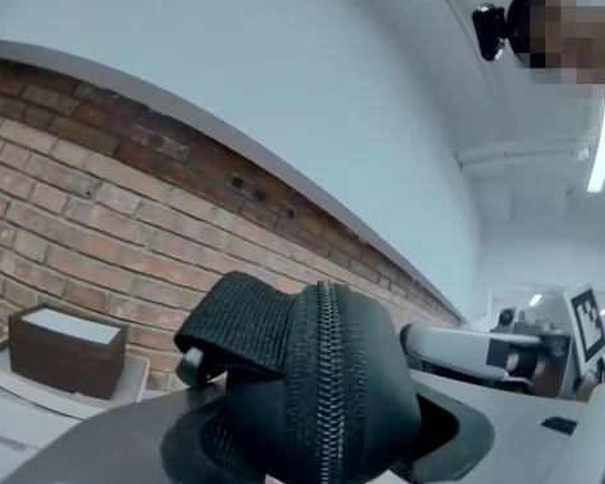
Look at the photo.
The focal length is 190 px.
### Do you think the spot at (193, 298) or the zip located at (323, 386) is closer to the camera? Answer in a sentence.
It's the zip located at (323, 386).

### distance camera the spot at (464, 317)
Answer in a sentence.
It's 1.710 m away.

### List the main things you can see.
I can see a dark zipped case with a strap, a brown box, a brick wall, a white upper wall, ceiling lights, a black-and-white marker and some robotic-looking equipment.

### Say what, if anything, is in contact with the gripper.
The gripper appears to be holding a dark case with a zip and a woven strap.

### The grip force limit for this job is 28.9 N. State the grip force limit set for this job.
The grip force limit is 28.9 N.

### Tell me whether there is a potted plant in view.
No, there is no potted plant in view.

